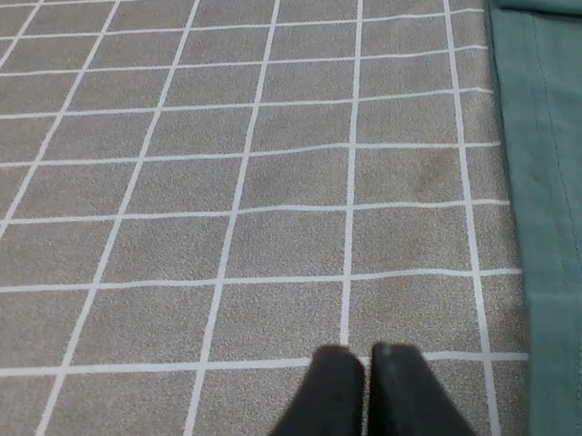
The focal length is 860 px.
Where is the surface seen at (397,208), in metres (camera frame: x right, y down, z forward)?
(0.043, -0.004, 0.348)

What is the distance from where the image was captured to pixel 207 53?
1.518 ft

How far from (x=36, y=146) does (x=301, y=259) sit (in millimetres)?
155

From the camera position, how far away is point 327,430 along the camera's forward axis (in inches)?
3.56

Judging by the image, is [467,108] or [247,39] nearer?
[467,108]

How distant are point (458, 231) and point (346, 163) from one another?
2.57 inches

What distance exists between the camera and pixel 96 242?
357 millimetres

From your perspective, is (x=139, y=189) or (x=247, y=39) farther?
(x=247, y=39)

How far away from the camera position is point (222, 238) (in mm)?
349

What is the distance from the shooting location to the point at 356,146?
38.4 centimetres

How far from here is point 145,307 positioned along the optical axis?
12.80 inches

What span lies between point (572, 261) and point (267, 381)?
119 mm

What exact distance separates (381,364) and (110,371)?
212mm

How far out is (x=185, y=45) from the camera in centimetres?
47.1

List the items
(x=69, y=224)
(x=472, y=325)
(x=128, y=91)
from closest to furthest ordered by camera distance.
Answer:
1. (x=472, y=325)
2. (x=69, y=224)
3. (x=128, y=91)

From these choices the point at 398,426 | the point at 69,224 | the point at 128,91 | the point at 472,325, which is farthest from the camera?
the point at 128,91

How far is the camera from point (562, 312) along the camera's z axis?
0.29 meters

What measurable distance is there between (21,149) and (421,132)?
7.33 inches

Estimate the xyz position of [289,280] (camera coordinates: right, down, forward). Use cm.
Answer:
(0.0, 2.4, 32.6)

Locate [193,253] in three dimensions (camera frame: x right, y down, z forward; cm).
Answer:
(-3.8, 1.4, 34.4)

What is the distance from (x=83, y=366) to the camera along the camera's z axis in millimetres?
307

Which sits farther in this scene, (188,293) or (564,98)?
(564,98)

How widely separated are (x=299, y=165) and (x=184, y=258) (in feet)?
0.23
